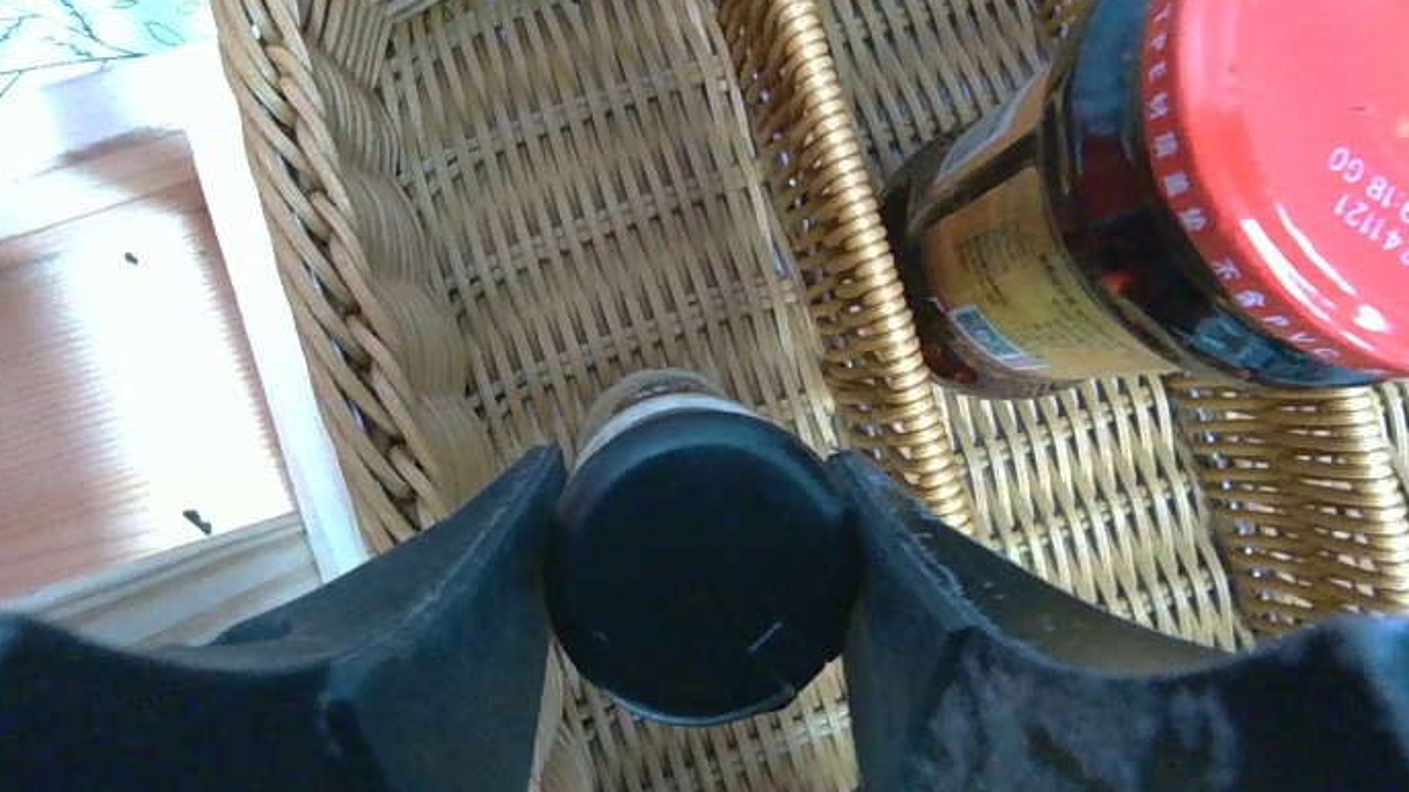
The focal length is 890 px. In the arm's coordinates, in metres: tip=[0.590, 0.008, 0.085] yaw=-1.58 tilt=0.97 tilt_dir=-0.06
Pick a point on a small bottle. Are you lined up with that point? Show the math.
Small bottle: at (1243, 206)
Where the gripper would land if lowered straight down: (694, 464)
Error right in the image ≈ 0.054 m
Error up in the image ≈ 0.027 m
Image right, in the arm's axes = (cos(yaw), sin(yaw)) = (cos(-1.58), sin(-1.58)) = (-0.009, -1.000)
Image up, in the arm's axes = (-sin(yaw), cos(yaw)) = (1.000, -0.009)
Move = error right · image right + error up · image up = 0.054 · (-0.009, -1.000) + 0.027 · (1.000, -0.009) = (0.027, -0.054) m
New position = tip + move = (0.590, 0.008) + (0.027, -0.054) = (0.617, -0.046) m
Distance to move = √(0.027² + (-0.054)²) = 0.060 m
Lined up (within 0.02 m)? 0.060 ≥ 0.02, so no
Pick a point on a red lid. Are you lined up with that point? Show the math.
Red lid: at (1352, 37)
Where the gripper would land if lowered straight down: (694, 464)
Error right in the image ≈ 0.066 m
Error up in the image ≈ 0.046 m
Image right, in the arm's axes = (cos(yaw), sin(yaw)) = (cos(-1.58), sin(-1.58)) = (-0.009, -1.000)
Image up, in the arm's axes = (-sin(yaw), cos(yaw)) = (1.000, -0.009)
Move = error right · image right + error up · image up = 0.066 · (-0.009, -1.000) + 0.046 · (1.000, -0.009) = (0.045, -0.066) m
New position = tip + move = (0.590, 0.008) + (0.045, -0.066) = (0.635, -0.058) m
Distance to move = √(0.045² + (-0.066)²) = 0.080 m
Lined up (within 0.02 m)? 0.080 ≥ 0.02, so no
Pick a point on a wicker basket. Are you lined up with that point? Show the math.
Wicker basket: at (591, 64)
Where the gripper would land if lowered straight down: (694, 464)
Error right in the image ≈ -0.021 m
Error up in the image ≈ 0.097 m
Image right, in the arm's axes = (cos(yaw), sin(yaw)) = (cos(-1.58), sin(-1.58)) = (-0.009, -1.000)
Image up, in the arm's axes = (-sin(yaw), cos(yaw)) = (1.000, -0.009)
Move = error right · image right + error up · image up = -0.021 · (-0.009, -1.000) + 0.097 · (1.000, -0.009) = (0.097, 0.020) m
New position = tip + move = (0.590, 0.008) + (0.097, 0.020) = (0.687, 0.028) m
Distance to move = √(0.097² + 0.020²) = 0.099 m
Lined up (within 0.02 m)? 0.099 ≥ 0.02, so no
